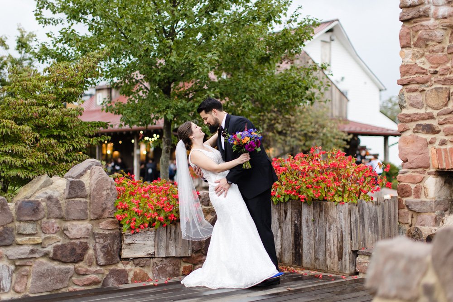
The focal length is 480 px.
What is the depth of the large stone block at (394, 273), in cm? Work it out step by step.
Endpoints: (405, 237), (388, 299)
Real size ≈ 25.0 cm
Size in pixels = sqrt((405 - 388)^2 + (299 - 237)^2) = 64 px
Depth = focal length * real size / size in pixels = 480 * 25.0 / 64 = 187.5 cm
